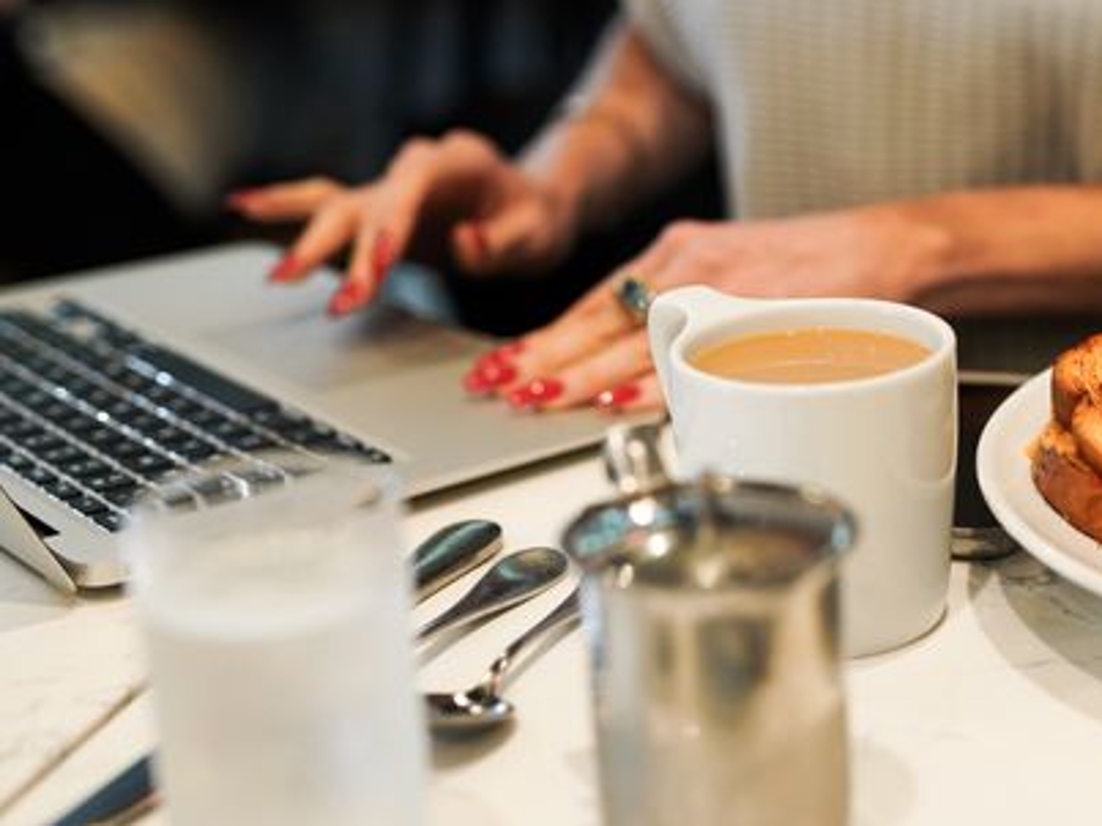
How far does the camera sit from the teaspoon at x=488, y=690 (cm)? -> 91.2
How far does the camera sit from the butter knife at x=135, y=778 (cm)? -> 87.0
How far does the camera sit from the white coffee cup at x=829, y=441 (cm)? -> 90.1
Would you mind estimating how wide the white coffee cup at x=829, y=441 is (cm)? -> 6.9
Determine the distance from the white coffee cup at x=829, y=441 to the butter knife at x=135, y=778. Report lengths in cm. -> 21.1
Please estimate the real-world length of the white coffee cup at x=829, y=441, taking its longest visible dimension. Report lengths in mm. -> 117
